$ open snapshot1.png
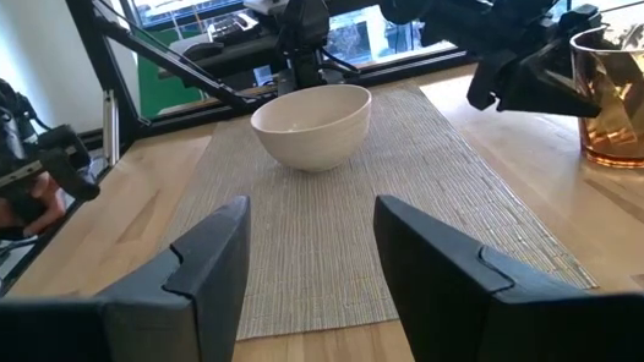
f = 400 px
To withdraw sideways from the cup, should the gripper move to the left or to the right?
left
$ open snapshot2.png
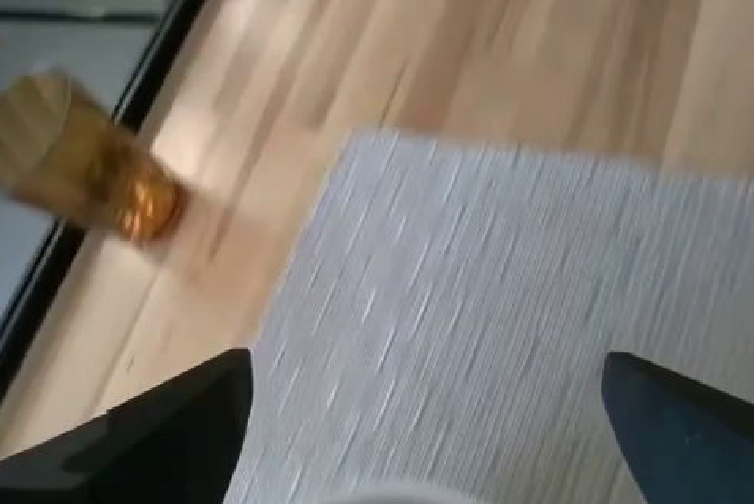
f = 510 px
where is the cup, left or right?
left
